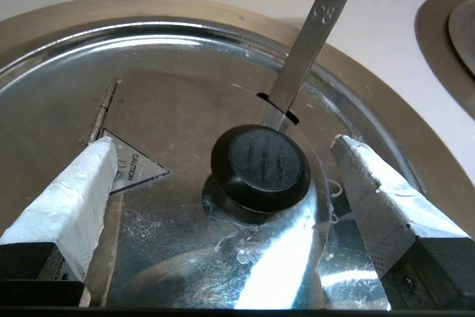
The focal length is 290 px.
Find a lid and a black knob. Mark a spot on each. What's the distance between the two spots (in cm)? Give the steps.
Lid: pixel (165, 105), depth: about 16.9 cm
Black knob: pixel (261, 164), depth: about 12.5 cm
Offset in the image plane: about 5.8 cm
Depth offset = 16.9 - 12.5 = 4.4 cm
Total distance = sqrt(offset in the image plane^2 + depth offset^2) = sqrt(5.8^2 + 4.4^2) = 7.3 cm
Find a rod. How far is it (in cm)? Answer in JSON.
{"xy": [301, 57], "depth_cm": 15.7}
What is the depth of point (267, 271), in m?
0.12
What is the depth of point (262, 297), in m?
0.12
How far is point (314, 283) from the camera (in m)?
0.12
